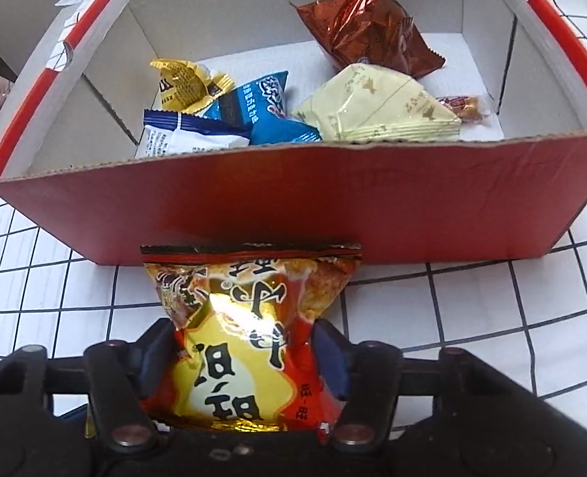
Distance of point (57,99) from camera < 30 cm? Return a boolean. true
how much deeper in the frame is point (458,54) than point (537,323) ~9.1 cm
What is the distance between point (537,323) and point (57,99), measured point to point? ~30.2 cm
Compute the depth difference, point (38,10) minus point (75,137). ~56.3 cm
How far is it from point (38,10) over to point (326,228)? ~117.8 cm
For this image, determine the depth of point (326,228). ~15.3 cm
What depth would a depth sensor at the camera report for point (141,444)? ~5.1 cm
